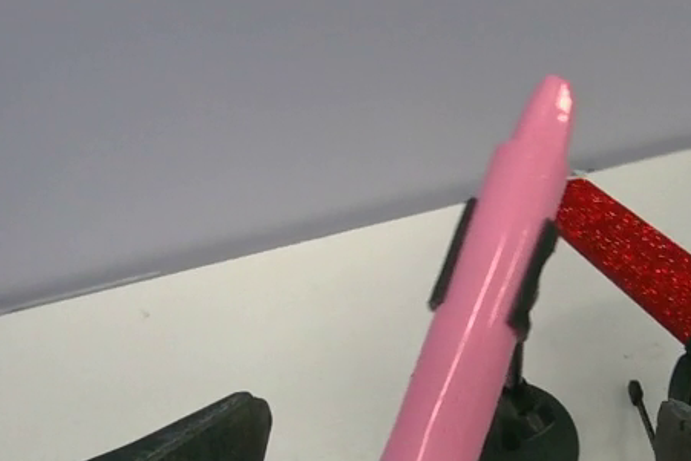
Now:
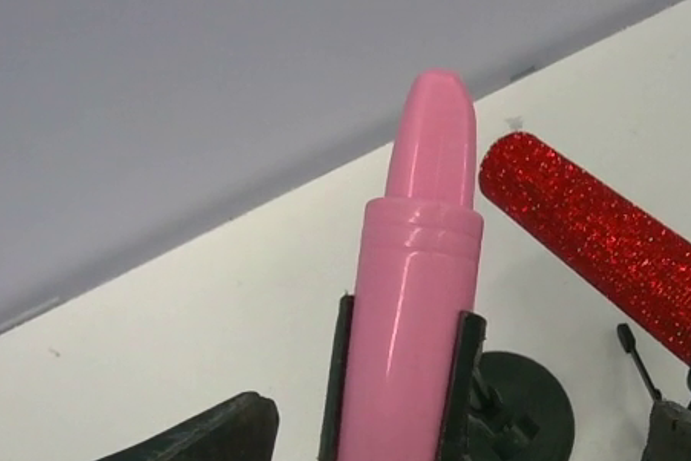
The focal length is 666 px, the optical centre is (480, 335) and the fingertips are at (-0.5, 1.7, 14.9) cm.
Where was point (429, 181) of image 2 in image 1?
[543, 136]
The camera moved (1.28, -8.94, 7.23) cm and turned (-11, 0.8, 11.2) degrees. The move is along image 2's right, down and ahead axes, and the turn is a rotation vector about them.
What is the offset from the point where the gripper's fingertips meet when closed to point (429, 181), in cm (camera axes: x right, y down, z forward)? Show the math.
In image 1: (543, 136)
Lens distortion: small
With the camera's turn undone = (543, 136) rotated by (11, -0.8, -11.2) degrees = (482, -21)
Parallax in y = -21 − 181 = -202 px
Pixels from centre = -21 − 335 = -356 px
Depth = (focal length × move down − pixels from centre × move ahead) / parallax = (666 × (-8.94) − (-356) × 7.23) / (-202) = (-5954.04 − (-2573.88)) / (-202) = -3380.16 / (-202) = 16.7 cm
Right of the camera = (x − centre x) × depth / focal length = (429 − 480) × 16.7 / 666 = -1.3 cm
Down from the camera = (y − centre y) × depth / focal length = (181 − 335) × 16.7 / 666 = -3.9 cm
Offset = (right, down, depth) − fingertips = (-1.3, -3.9, 16.7) − (-0.5, 1.7, 14.9) = (-0.8, -5.6, 1.8) cm
Between the fingers? no
